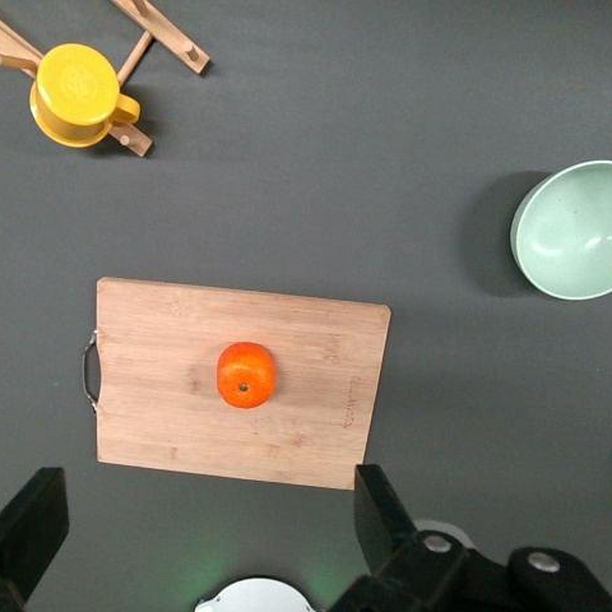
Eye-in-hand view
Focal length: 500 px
measured fingertip distance to the orange (centimeters)	35.5
